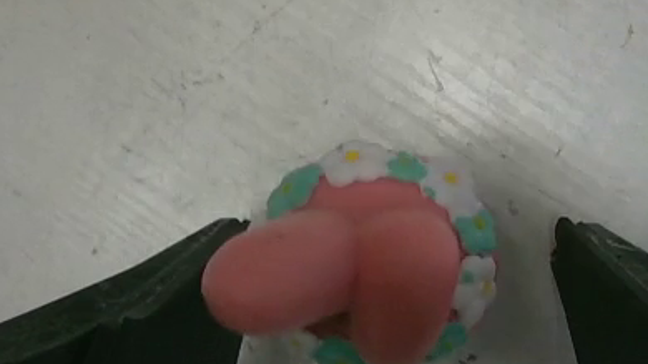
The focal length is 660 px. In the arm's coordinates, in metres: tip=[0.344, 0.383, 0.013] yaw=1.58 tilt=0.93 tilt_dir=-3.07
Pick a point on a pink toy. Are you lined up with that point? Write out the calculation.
Pink toy: at (369, 266)
Where the gripper would land if lowered straight down: (395, 209)
Gap right in the image ≈ 0.002 m
Gap up in the image ≈ -0.004 m
Image right, in the arm's axes = (cos(yaw), sin(yaw)) = (cos(1.58), sin(1.58)) = (-0.009, 1.000)
Image up, in the arm's axes = (-sin(yaw), cos(yaw)) = (-1.000, -0.009)
Move = gap right * image right + gap up * image up = 0.002 * (-0.009, 1.000) + (-0.004) * (-1.000, -0.009) = (0.004, 0.002) m
Target = tip + move = (0.344, 0.383) + (0.004, 0.002) = (0.348, 0.385) m
Distance to move = sqrt(0.004^2 + 0.002^2) = 0.004 m
Lined up (within 0.02 m)? 0.004 < 0.02, so yes
